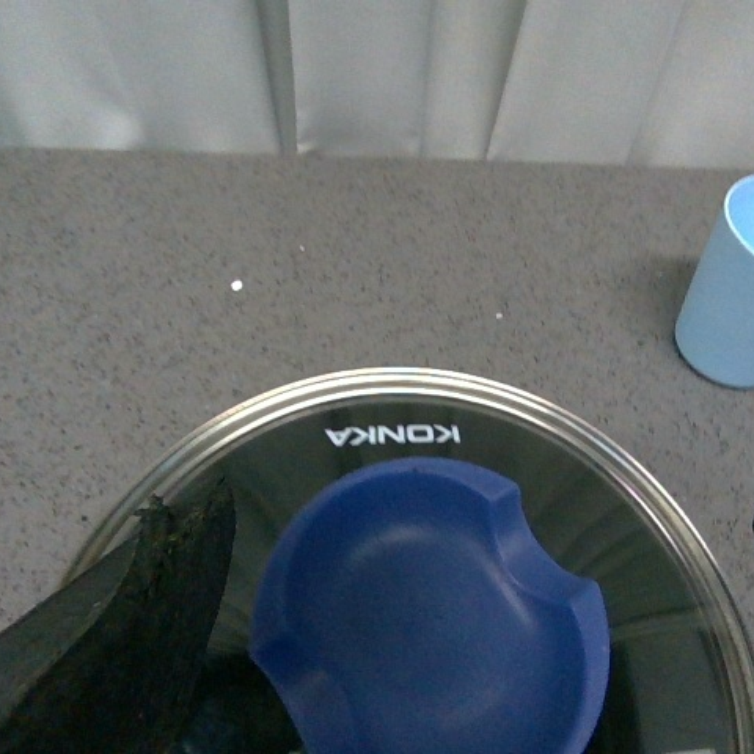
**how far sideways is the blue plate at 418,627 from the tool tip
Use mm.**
The side-to-side move that centers the gripper on the blue plate at 418,627 is 13 mm to the left.

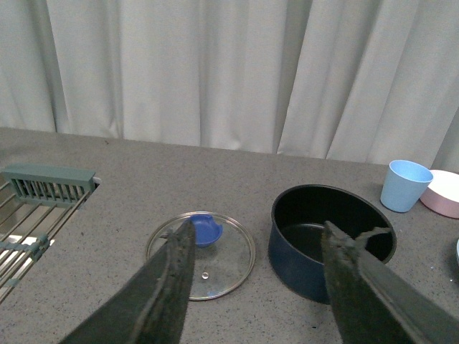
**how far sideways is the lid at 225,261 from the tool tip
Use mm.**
The side-to-side move that centers the gripper on the lid at 225,261 is 15 mm to the left.

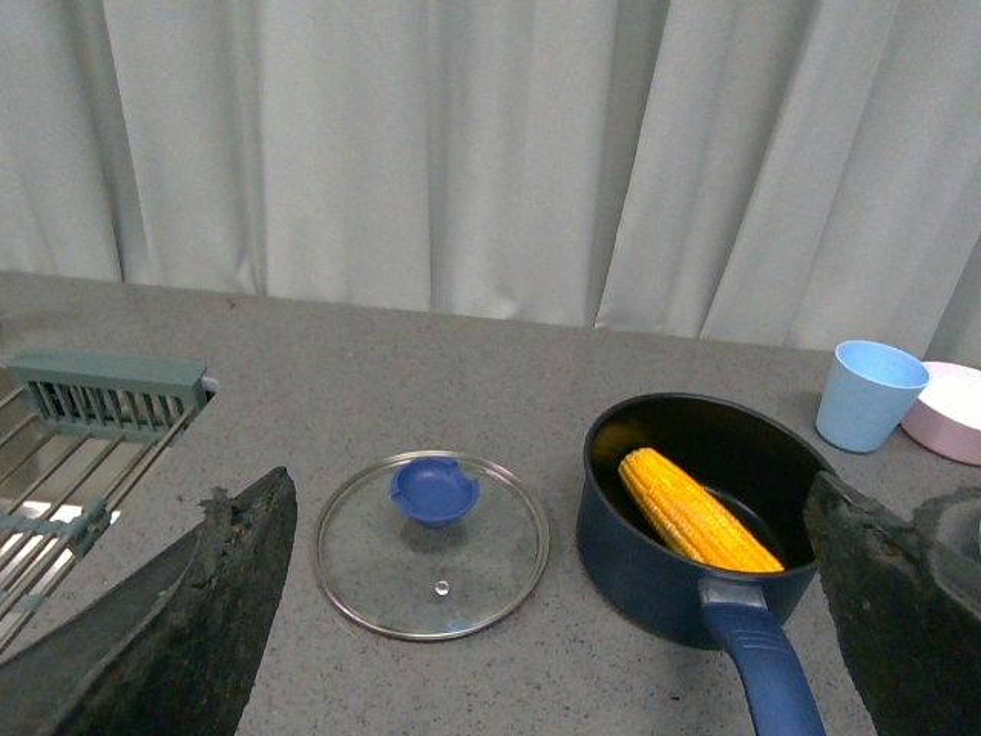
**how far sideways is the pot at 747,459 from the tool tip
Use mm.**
The side-to-side move that centers the gripper on the pot at 747,459 is 186 mm to the right.

